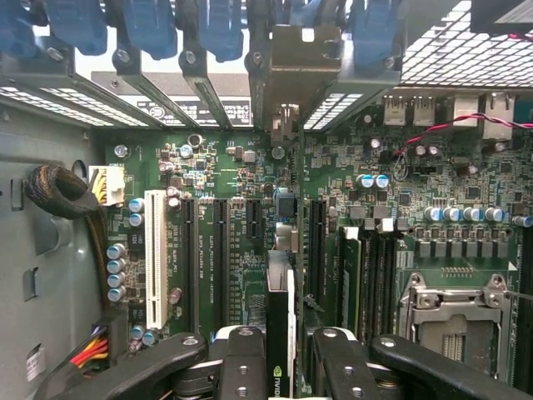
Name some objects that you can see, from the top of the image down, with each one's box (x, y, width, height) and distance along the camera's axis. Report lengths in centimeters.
1. green computer motherboard: [107, 108, 426, 274], 21.1 cm
2. black braided cable bundle: [25, 164, 85, 146], 14.8 cm

